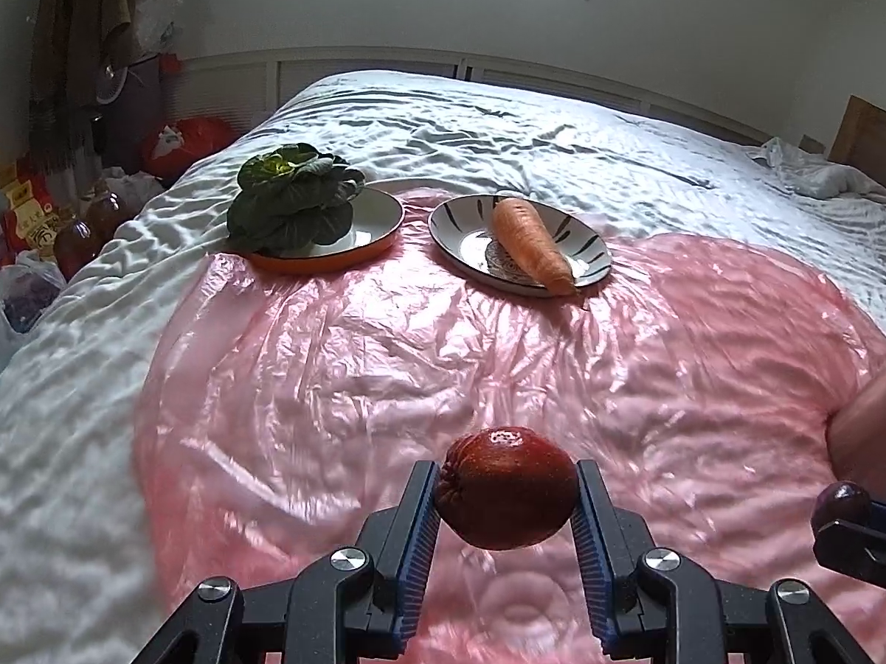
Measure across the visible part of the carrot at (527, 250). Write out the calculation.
True span: about 4.3 cm
Edge pixels: (512, 260), (552, 236)
Span in pixels = sqrt((552 - 512)^2 + (260 - 236)^2) = 47 px
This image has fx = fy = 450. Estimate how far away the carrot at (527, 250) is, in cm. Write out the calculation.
Depth = focal length * true span / span in pixels = 450 * 4.3 / 47 = 41.2 cm
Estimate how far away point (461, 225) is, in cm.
49.1
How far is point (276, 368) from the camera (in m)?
0.260
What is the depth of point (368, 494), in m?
0.222
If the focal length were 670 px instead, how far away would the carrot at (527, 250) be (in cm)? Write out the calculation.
Depth = focal length * true span / span in pixels = 670 * 4.3 / 47 = 61.3 cm
